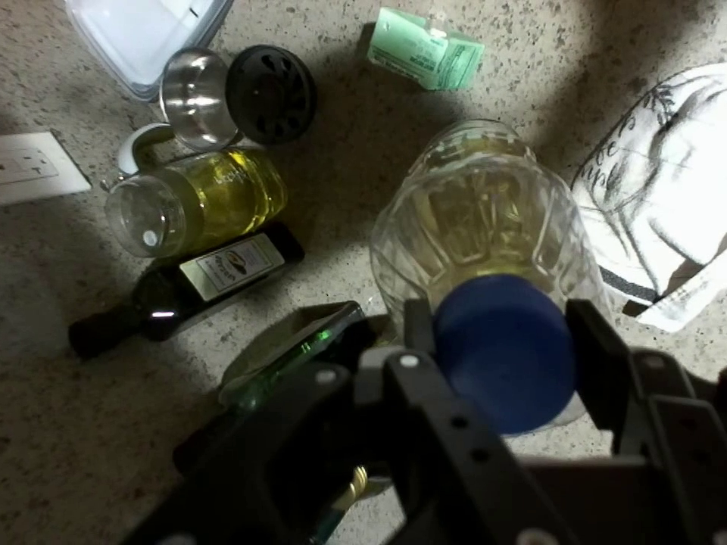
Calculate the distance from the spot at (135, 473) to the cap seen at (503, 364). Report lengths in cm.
38.9 centimetres

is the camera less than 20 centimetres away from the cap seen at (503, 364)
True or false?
true

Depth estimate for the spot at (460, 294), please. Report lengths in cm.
16.2 centimetres

